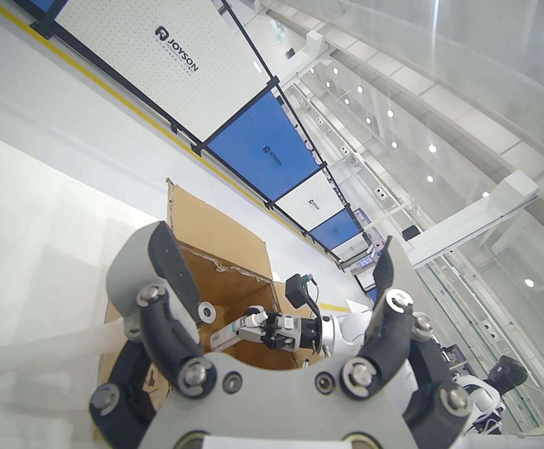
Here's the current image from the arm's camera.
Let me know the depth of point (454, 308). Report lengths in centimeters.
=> Approx. 547.2 centimeters.
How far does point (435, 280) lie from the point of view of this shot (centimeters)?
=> Approx. 590.4 centimeters.
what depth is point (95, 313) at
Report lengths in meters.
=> Approx. 0.351 meters.
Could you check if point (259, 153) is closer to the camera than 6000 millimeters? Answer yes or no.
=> Yes.
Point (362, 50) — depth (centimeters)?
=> Approx. 551.2 centimeters.
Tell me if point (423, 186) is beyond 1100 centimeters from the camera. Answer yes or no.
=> No.
